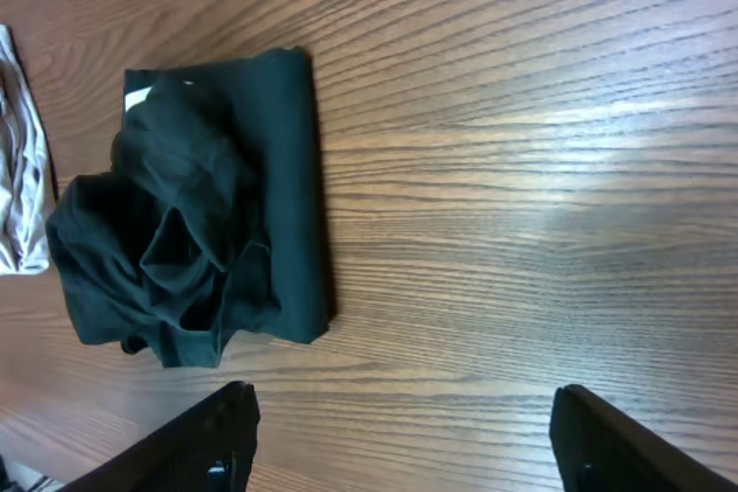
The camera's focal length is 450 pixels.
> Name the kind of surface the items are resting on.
A brown wood-grain surface
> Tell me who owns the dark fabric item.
Can't tell from the photo
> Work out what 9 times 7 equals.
63
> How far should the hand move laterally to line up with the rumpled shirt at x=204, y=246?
The side offset from the fingertips to the rumpled shirt at x=204, y=246 works out to 13.0 cm to the left.
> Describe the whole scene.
A dark green or blackish piece of fabric lies partly folded and rumpled on a brown wood-grain surface, with a pale cloth partly visible at the left edge. Two black gripper fingers reach in from the bottom, and the right side of the surface is empty and catches some glare.
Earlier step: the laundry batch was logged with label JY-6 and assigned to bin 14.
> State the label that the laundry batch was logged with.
The laundry batch was logged with label JY-6.
